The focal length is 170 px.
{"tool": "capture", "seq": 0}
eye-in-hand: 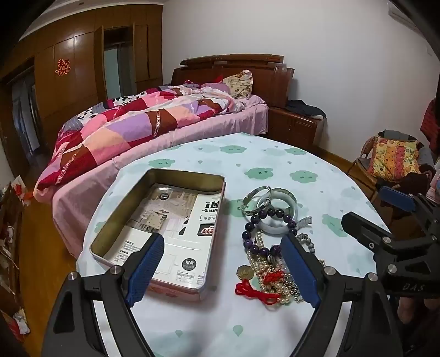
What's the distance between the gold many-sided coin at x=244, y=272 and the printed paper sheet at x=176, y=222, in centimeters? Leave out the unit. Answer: 13.0
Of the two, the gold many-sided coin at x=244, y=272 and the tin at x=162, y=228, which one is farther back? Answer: tin
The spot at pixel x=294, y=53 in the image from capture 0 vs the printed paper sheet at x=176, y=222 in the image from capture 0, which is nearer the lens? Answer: printed paper sheet at x=176, y=222 in the image from capture 0
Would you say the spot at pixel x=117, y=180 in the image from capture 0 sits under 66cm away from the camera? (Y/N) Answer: Y
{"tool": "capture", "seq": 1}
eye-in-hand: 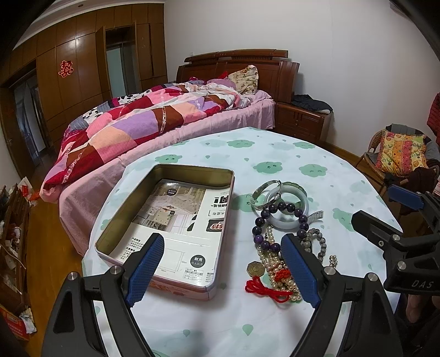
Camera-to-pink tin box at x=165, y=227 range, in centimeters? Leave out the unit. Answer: 23.9
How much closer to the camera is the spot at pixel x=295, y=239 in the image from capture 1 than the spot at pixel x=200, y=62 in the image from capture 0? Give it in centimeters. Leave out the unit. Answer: 190.0
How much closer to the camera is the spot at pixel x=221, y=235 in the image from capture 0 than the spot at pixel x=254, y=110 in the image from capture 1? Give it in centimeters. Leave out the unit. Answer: 108.1
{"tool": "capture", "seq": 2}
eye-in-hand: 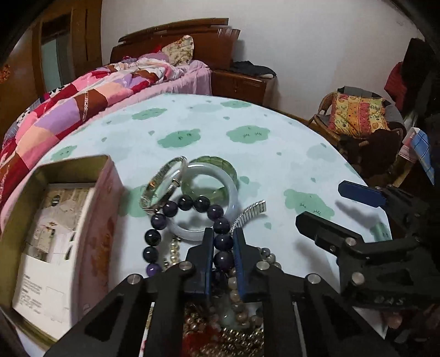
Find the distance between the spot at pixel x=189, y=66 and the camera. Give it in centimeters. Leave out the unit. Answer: 122.2
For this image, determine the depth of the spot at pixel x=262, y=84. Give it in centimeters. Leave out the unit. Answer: 119.3
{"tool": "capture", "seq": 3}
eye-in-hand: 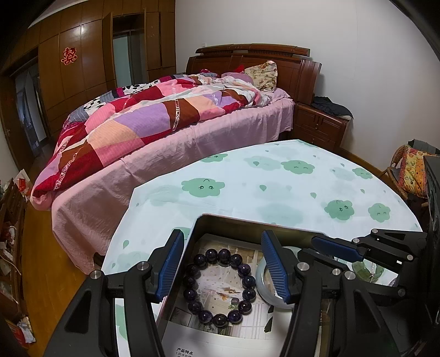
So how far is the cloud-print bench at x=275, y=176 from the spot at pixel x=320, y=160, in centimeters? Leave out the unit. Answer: 13.4
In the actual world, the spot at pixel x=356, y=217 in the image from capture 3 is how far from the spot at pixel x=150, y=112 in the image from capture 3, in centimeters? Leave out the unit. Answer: 84.3
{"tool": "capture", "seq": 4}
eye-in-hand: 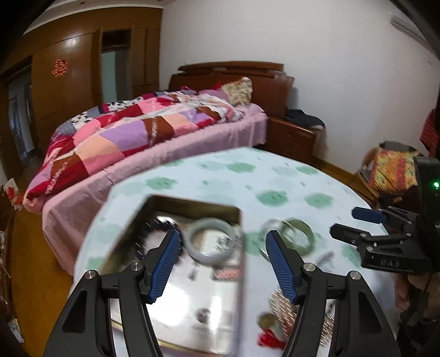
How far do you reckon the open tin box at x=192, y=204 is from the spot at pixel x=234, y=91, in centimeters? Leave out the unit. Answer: 169.7
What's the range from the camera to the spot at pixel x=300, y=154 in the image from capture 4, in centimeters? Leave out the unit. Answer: 146.9
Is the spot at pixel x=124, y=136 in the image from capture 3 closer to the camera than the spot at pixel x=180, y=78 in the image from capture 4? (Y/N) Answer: Y
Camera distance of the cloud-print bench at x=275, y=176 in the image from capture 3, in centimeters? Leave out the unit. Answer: 28.8
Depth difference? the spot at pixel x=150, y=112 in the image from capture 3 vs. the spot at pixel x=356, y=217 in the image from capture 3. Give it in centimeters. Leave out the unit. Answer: 47.2
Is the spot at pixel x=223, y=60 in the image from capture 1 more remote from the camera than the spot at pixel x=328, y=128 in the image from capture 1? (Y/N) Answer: Y
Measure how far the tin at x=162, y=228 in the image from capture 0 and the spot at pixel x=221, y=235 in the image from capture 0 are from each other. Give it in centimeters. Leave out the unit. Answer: 9.2
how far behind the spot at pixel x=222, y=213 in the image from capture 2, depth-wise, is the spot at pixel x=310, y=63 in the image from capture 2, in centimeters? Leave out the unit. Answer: 99.5
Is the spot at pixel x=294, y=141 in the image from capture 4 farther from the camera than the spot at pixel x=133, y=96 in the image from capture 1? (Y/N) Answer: N
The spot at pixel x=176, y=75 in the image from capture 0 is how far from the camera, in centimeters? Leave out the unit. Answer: 231.0
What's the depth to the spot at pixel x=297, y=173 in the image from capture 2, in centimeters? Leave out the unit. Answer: 20.5
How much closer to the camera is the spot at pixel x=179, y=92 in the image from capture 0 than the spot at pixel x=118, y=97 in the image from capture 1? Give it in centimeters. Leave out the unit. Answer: 21.2
